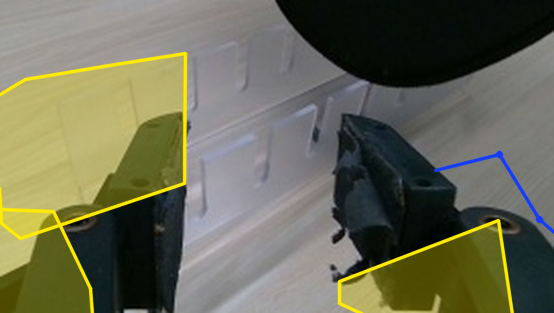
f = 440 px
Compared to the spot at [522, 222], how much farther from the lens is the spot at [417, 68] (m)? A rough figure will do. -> 0.13 metres
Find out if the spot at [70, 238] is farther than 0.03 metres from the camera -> yes
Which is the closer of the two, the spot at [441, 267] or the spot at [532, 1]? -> the spot at [441, 267]
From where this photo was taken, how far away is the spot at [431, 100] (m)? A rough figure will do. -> 0.34 metres
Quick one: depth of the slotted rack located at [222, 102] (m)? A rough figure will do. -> 0.27 metres
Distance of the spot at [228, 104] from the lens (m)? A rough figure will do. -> 0.27 metres
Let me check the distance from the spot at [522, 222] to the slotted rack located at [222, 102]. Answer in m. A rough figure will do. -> 0.21 metres
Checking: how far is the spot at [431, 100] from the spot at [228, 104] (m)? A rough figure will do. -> 0.16 metres
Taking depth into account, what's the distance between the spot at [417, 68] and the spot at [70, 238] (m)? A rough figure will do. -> 0.18 metres
